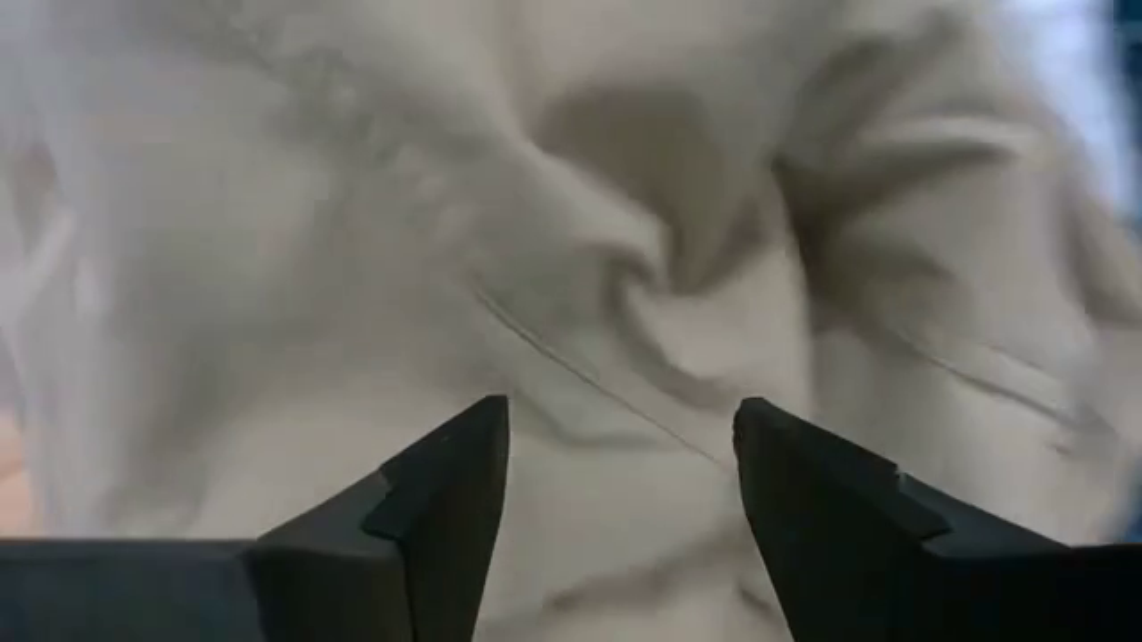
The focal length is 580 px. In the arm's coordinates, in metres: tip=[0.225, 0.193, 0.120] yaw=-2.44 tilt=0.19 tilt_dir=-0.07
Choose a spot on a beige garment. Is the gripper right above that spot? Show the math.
Beige garment: pixel (625, 268)
Where the gripper would land: (644, 304)
Gap right in the picture ≈ -0.008 m
Gap up in the picture ≈ 0.015 m
Picture right, in the arm's axes = (cos(yaw), sin(yaw)) = (cos(-2.44), sin(-2.44)) = (-0.764, -0.645)
Picture up, in the arm's axes = (-sin(yaw), cos(yaw)) = (0.645, -0.764)
Move = gap right * picture right + gap up * picture up = -0.008 * (-0.764, -0.645) + 0.015 * (0.645, -0.764) = (0.016, -0.006) m
New position = tip + move = (0.225, 0.193) + (0.016, -0.006) = (0.241, 0.187) m
Length of the move = sqrt(0.016^2 + (-0.006)^2) = 0.017 m
Lined up (within 0.02 m)? 0.017 < 0.02, so yes
